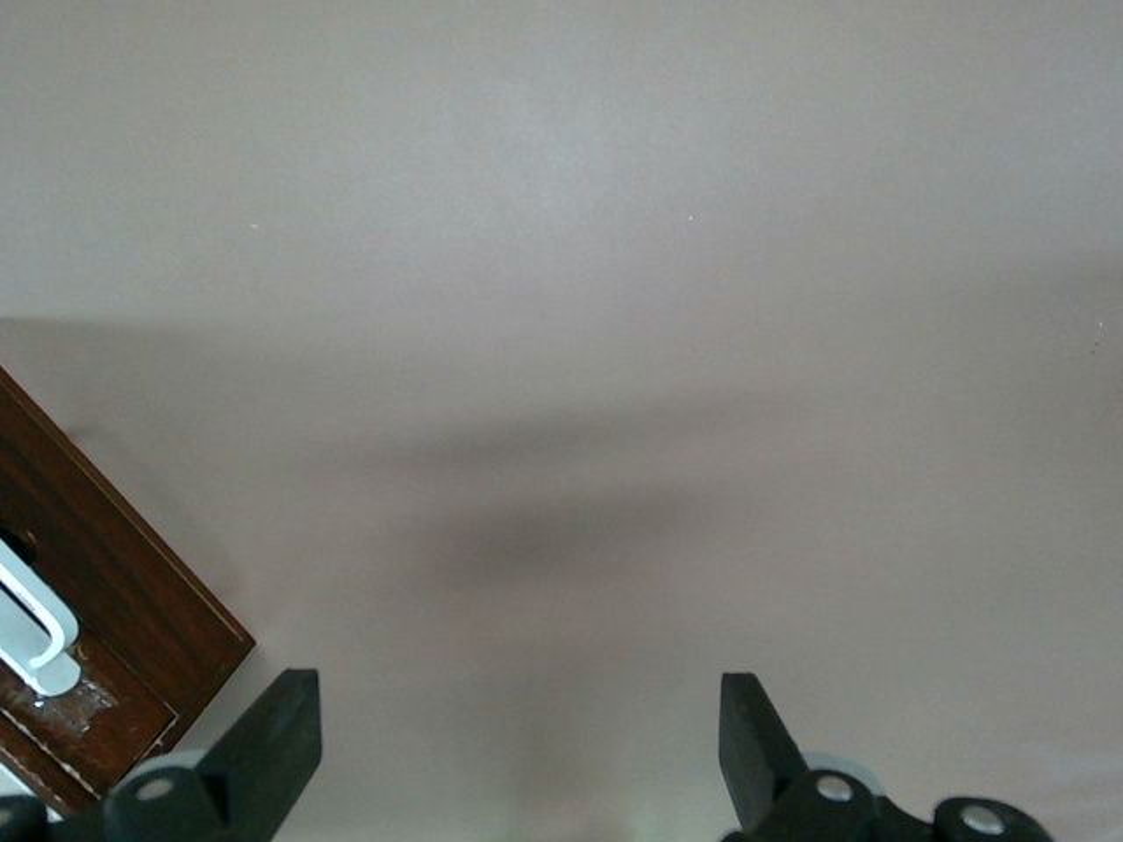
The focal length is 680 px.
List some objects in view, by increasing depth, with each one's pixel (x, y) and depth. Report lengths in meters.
white plastic hook: [37, 628]; 0.414 m
dark brown wooden box: [153, 646]; 0.508 m

